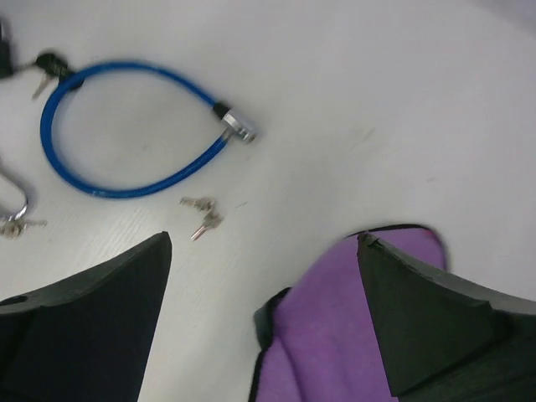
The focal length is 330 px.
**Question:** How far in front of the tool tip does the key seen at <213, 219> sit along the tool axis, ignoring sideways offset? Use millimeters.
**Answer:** 151 mm more.

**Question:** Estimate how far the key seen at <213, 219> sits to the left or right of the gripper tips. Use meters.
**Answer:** Estimate: 0.064 m left.

